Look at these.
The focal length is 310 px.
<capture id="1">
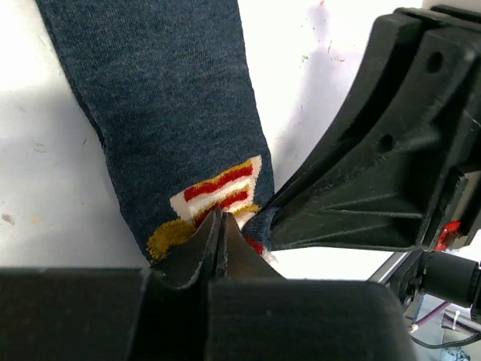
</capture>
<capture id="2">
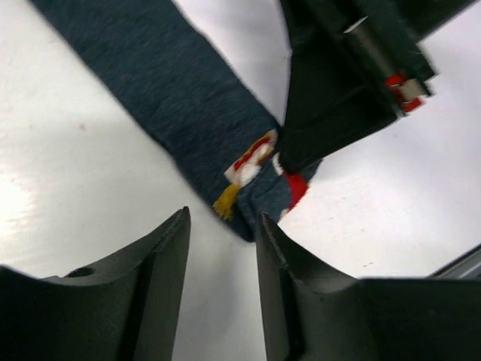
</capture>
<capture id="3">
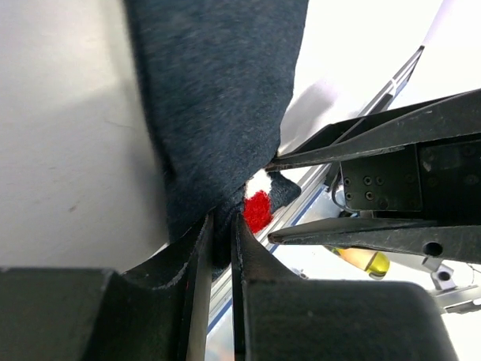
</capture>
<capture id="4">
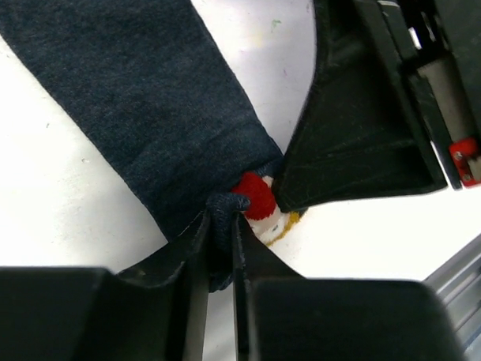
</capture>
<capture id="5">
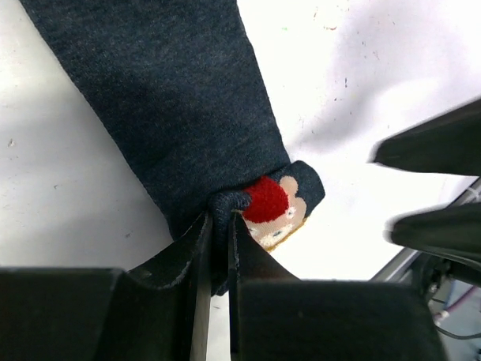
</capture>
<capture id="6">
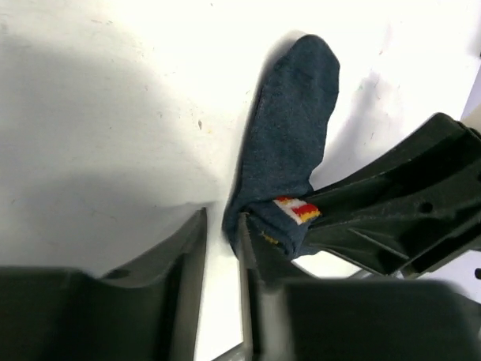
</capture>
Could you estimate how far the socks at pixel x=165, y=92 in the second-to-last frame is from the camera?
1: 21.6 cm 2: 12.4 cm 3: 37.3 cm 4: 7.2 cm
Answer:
2
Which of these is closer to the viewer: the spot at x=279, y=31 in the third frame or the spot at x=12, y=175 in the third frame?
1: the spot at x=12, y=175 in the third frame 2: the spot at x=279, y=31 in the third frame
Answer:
1
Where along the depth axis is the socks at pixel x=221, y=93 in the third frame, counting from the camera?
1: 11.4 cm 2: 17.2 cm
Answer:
1
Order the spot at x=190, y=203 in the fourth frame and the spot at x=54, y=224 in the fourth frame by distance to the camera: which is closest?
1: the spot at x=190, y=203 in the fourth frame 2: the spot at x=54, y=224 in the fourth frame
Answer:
2
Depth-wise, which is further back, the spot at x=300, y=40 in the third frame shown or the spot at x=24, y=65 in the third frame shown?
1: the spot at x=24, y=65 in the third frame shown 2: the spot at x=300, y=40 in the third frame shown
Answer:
2
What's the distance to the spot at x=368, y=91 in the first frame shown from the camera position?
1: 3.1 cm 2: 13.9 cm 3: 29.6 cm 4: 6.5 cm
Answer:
2
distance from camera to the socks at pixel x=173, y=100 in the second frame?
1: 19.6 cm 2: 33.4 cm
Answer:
1
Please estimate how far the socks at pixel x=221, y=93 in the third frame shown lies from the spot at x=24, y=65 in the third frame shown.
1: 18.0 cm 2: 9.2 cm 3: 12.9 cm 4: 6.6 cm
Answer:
4
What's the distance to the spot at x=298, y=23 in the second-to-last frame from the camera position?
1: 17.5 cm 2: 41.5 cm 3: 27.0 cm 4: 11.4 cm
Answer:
1
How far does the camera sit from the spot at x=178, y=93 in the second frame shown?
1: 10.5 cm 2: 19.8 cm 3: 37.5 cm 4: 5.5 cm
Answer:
2
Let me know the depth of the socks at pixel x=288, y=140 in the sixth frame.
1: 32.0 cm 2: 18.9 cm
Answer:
2
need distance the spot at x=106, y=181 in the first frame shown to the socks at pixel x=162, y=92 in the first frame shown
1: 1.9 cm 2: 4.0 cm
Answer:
2
